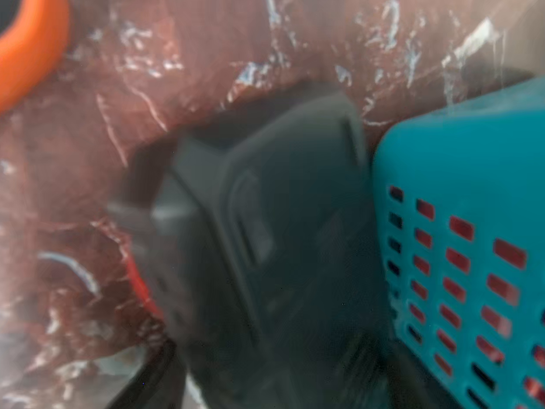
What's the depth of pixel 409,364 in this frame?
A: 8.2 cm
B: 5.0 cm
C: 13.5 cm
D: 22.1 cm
A: 8.2 cm

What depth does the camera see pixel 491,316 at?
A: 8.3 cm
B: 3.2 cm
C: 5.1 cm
A: 8.3 cm

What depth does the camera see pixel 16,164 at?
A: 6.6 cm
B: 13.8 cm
A: 6.6 cm

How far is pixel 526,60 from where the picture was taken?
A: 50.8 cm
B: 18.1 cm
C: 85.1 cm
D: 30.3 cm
B: 18.1 cm

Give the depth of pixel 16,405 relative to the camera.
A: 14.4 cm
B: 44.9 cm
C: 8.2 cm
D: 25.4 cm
C: 8.2 cm

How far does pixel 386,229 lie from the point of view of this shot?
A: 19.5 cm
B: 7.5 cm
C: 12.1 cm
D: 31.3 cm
C: 12.1 cm

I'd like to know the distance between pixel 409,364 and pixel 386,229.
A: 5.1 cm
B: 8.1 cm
A: 5.1 cm

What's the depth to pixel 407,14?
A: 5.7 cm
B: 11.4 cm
B: 11.4 cm

